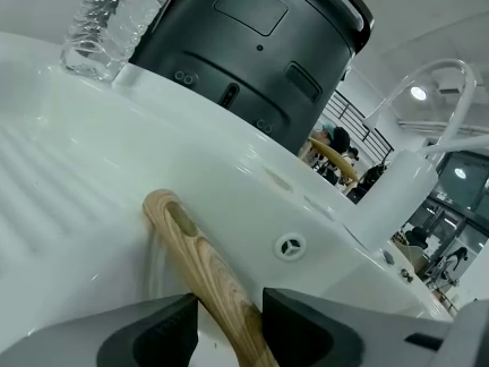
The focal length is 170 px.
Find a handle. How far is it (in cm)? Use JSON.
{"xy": [206, 282], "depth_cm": 9.1}
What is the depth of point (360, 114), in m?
5.285
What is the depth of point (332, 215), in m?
0.174
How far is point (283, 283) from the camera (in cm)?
14.8
